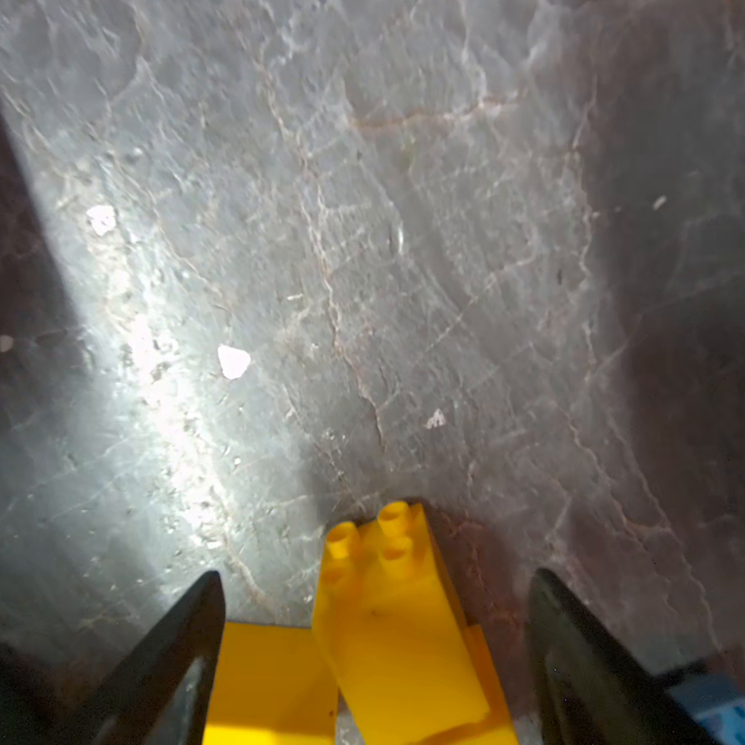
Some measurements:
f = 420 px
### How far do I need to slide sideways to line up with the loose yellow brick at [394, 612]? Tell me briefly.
Should be 7 mm to the right.

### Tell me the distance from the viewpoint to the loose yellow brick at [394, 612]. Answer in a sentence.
That's 99 mm.

